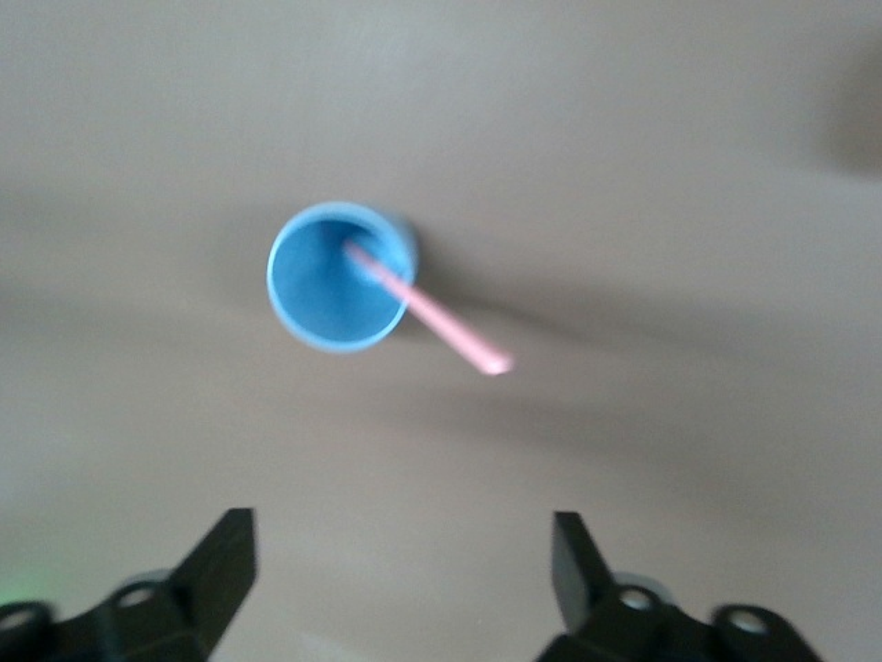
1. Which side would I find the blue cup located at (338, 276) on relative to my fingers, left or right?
left
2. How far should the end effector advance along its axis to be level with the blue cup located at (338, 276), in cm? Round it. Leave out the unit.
23
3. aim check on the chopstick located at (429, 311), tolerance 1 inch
No.
